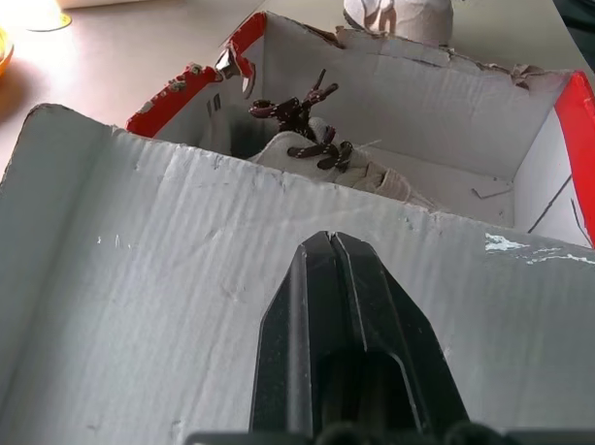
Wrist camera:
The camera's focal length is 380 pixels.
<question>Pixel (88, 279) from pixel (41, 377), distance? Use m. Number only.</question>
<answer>0.032</answer>
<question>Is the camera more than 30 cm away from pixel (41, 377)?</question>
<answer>no</answer>
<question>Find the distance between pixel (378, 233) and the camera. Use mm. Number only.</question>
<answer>119</answer>
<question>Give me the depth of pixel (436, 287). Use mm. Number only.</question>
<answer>114</answer>
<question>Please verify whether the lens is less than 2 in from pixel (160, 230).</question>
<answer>no</answer>
